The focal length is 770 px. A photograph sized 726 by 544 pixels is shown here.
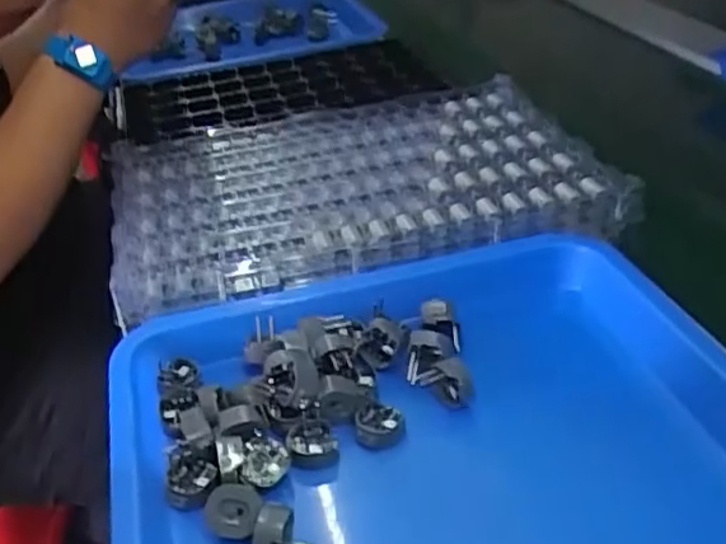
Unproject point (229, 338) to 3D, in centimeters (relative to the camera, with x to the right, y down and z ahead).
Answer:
(-8.5, 4.3, 48.4)

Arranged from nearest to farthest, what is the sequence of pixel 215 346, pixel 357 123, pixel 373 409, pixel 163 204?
pixel 373 409 < pixel 215 346 < pixel 163 204 < pixel 357 123

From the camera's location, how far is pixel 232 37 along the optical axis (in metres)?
1.075

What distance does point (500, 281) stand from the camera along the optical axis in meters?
0.522

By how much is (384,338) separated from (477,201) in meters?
0.145

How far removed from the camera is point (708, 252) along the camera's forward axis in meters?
1.149

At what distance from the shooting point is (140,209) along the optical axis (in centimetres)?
58.8

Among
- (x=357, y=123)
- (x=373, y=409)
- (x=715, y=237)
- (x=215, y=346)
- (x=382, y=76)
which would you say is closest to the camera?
(x=373, y=409)

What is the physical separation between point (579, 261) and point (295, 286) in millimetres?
189

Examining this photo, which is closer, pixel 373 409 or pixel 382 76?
pixel 373 409

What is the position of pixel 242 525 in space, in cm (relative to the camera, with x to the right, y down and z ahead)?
(-5.9, 12.4, 37.1)

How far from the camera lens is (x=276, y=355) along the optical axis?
0.454 meters

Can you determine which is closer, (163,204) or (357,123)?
(163,204)

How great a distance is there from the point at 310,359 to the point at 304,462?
6.9cm

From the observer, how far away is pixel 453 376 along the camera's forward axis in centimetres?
44.4

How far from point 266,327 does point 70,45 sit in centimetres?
31.9

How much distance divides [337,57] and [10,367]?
48.7 cm

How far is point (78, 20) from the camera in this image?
2.770ft

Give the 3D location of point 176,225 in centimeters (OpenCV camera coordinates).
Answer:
(-14.1, -3.5, 56.9)

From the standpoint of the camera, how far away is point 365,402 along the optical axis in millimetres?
434

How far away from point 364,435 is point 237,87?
1.700ft

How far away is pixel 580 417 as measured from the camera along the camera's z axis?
0.521 meters

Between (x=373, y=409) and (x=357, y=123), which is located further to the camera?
(x=357, y=123)
